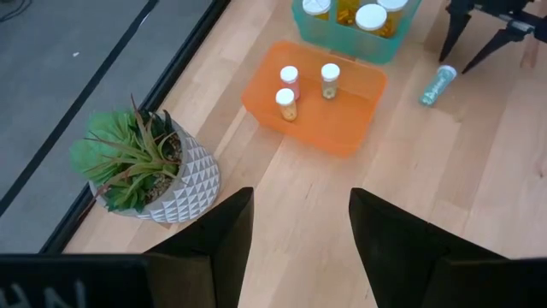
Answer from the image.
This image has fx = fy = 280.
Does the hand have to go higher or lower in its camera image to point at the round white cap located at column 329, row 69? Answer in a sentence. Pointing the TCP at the round white cap located at column 329, row 69 means moving it in the image up.
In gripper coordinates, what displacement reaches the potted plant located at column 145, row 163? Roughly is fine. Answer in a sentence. Using the gripper's own axes, the move from the fingertips to the potted plant located at column 145, row 163 is 0.15 m to the left, 0.05 m down and 0.18 m forward.
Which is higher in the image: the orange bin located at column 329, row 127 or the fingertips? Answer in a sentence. The orange bin located at column 329, row 127 is higher in the image.
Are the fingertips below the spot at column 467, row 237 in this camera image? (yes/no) No.
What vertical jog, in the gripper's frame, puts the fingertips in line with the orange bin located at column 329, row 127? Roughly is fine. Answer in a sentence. The up/down offset of the orange bin located at column 329, row 127 from the tool axis, in the gripper frame, is 0.05 m down.
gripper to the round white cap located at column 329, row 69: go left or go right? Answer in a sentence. To center on the round white cap located at column 329, row 69, the arm must translate right.
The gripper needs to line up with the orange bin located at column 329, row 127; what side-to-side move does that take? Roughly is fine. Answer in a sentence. Laterally, the orange bin located at column 329, row 127 lies away from the gripper tips by 0.07 m to the right.
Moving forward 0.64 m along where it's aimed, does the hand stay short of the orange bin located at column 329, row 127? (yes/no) no
